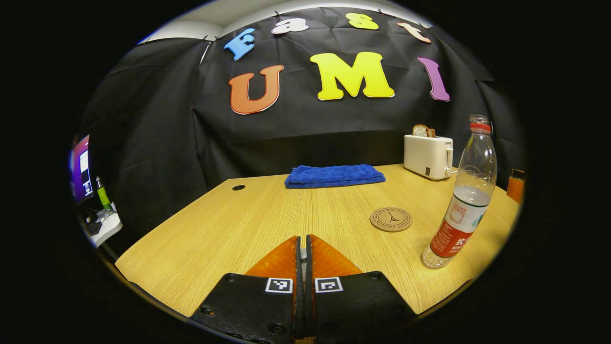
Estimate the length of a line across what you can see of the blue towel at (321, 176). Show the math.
True size ≈ 32.6 cm
Edge pixels: (287, 177), (383, 175)
Apparent size = √((383 - 287)² + (177 - 175)²) = 96 px
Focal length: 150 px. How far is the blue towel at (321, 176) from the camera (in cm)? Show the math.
Distance from the camera = focal length × true size / apparent size = 150 × 32.6 / 96 = 50.9 cm
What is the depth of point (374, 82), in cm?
46.7
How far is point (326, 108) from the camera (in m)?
0.552
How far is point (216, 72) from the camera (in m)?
0.564
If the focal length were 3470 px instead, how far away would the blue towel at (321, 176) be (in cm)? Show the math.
Distance from the camera = focal length × true size / apparent size = 3470 × 32.6 / 96 = 1178.4 cm
